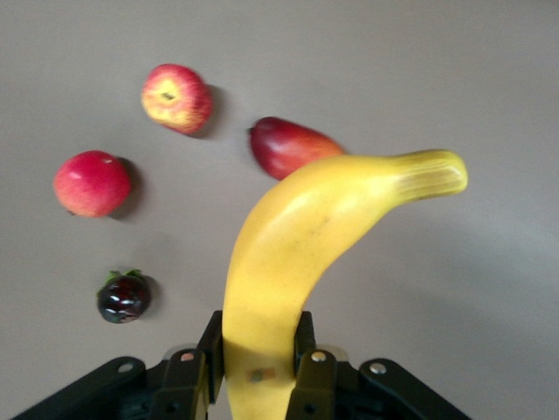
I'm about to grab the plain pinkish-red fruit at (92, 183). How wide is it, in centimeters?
8.3cm wide.
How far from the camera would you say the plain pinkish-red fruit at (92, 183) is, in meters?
Maybe 0.377m.
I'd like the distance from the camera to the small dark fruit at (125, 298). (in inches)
I'd estimate 15.9in.
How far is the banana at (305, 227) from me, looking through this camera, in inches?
The banana at (305, 227) sits about 4.8in away.
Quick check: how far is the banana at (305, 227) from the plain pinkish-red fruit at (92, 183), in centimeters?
Somewhere around 34.0cm.
